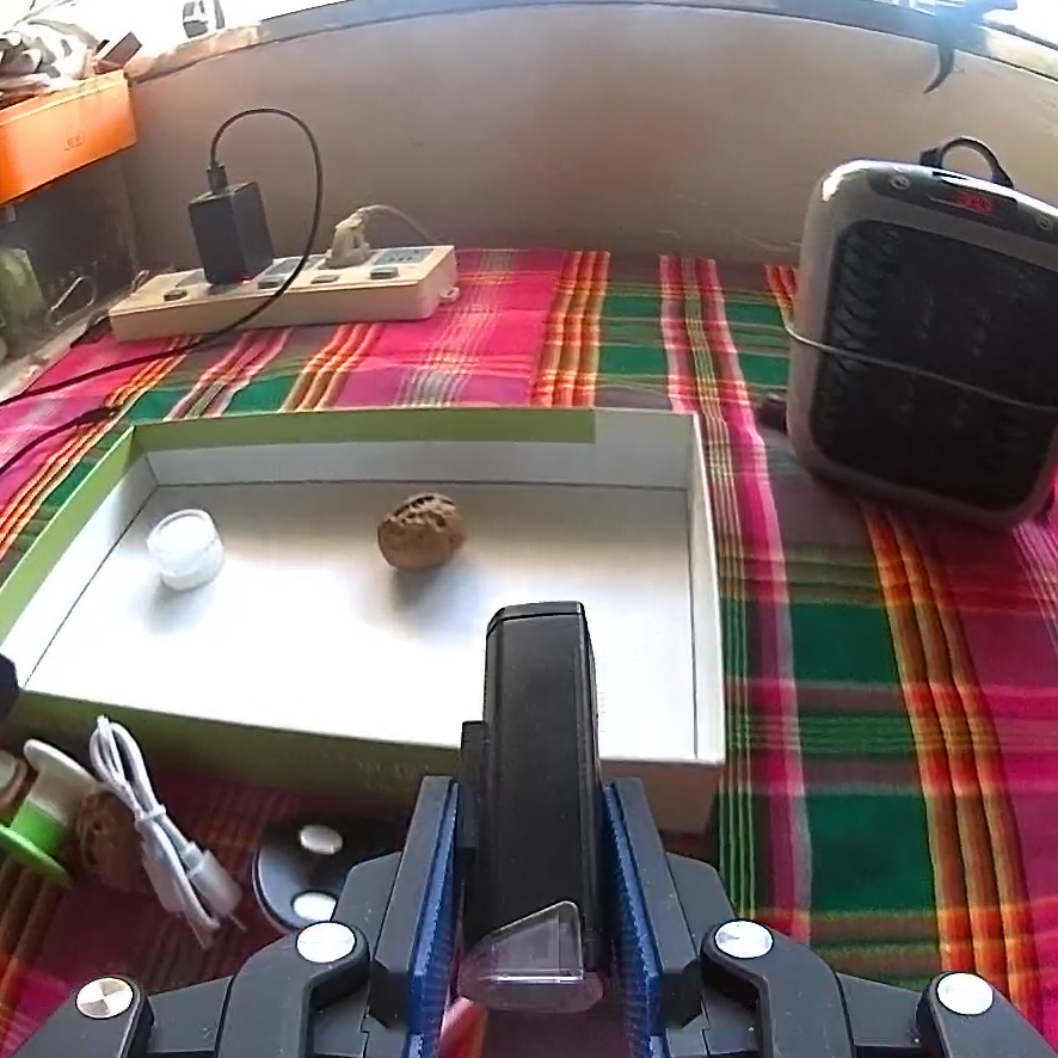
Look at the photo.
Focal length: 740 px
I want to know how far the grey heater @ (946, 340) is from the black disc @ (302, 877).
0.254 metres.
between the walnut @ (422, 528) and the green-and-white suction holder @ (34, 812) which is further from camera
The walnut.
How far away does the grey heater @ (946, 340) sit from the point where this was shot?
0.209 metres.
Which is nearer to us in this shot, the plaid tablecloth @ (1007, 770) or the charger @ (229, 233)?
The plaid tablecloth.
